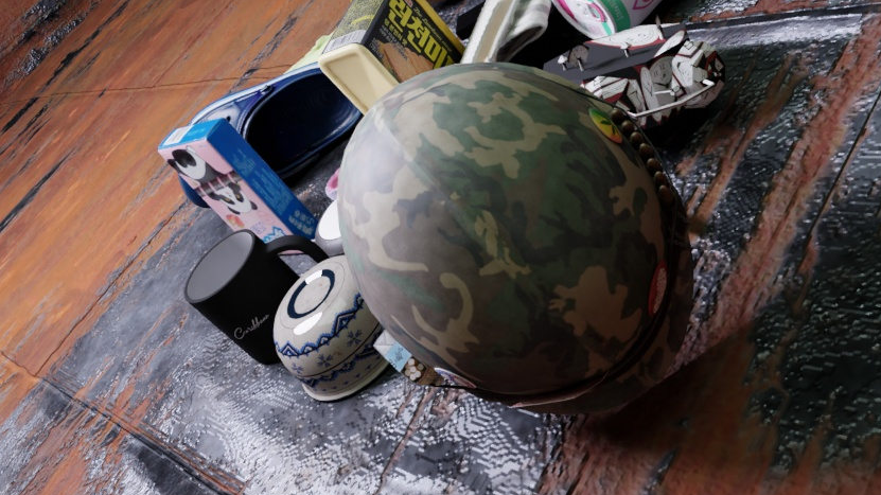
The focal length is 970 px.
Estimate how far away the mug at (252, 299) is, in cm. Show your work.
Edges: (309, 238), (253, 359)
Physical size across the line of sight ≈ 11.2 cm
Size in pixels = √((309 - 253)² + (359 - 238)²) = 133 px
Depth = focal length × physical size / size in pixels = 970 × 11.2 / 133 = 81.7 cm
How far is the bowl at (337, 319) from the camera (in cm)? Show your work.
Edges: (300, 276), (358, 391)
Physical size across the line of sight ≈ 10.0 cm
Size in pixels = √((358 - 300)² + (391 - 276)²) = 129 px
Depth = focal length × physical size / size in pixels = 970 × 10.0 / 129 = 75.2 cm
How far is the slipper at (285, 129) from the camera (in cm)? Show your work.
Edges: (190, 122), (360, 114)
Physical size across the line of sight ≈ 18.5 cm
Size in pixels = √((360 - 190)² + (122 - 114)²) = 170 px
Depth = focal length × physical size / size in pixels = 970 × 18.5 / 170 = 105.6 cm
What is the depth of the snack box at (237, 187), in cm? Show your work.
Edges: (196, 123), (307, 238)
Physical size across the line of sight ≈ 15.1 cm
Size in pixels = √((307 - 196)² + (238 - 123)²) = 160 px
Depth = focal length × physical size / size in pixels = 970 × 15.1 / 160 = 91.5 cm
